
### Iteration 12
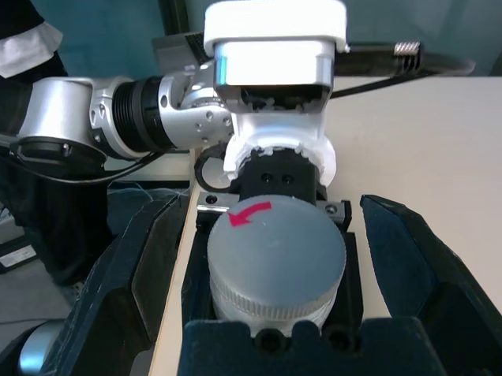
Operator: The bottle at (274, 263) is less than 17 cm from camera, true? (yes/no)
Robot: yes
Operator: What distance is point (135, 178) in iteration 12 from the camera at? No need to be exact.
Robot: 123 cm
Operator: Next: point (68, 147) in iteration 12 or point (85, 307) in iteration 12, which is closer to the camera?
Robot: point (85, 307) in iteration 12

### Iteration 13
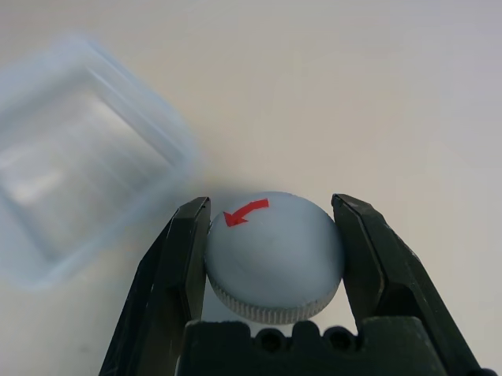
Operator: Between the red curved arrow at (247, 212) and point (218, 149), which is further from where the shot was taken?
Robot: point (218, 149)
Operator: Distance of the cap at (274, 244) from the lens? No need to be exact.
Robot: 10 cm
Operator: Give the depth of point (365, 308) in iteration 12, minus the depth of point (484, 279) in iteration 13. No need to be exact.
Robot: 12 cm

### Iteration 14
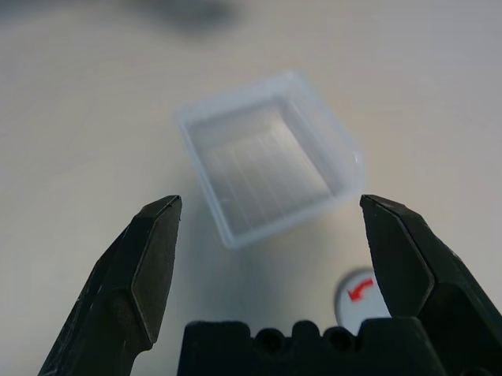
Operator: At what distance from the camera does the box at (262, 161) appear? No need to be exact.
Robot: 25 cm
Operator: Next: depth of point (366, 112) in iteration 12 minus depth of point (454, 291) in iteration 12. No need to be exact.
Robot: 48 cm
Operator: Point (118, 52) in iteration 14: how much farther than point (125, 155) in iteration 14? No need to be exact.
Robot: 8 cm
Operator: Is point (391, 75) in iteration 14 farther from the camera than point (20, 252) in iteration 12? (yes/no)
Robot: no
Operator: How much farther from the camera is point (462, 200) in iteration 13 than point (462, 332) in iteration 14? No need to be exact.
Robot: 12 cm
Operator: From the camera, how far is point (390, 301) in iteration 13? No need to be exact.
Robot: 8 cm
